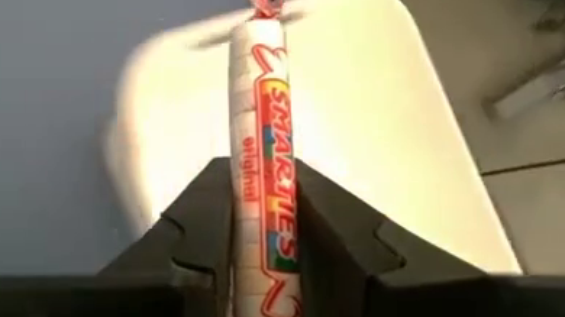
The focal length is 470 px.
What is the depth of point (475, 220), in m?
0.205
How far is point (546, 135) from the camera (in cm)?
172.7
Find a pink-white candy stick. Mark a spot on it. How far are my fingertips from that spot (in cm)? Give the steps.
Where the fingertips would meet: at (259, 178), depth ≈ 10.9 cm
Pink-white candy stick: at (264, 112), depth ≈ 9.0 cm
Forward = object depth − fingertip depth = 9.0 − 10.9 = -1.9 cm
Right of the fingertips ≈ -0.1 cm
Down from the fingertips ≈ -1.6 cm
Straight-line distance = √(forward² + right² + down²) = √((-1.9)² + (-0.1)² + (-1.6)²) = 2.5 cm
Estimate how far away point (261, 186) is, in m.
0.084
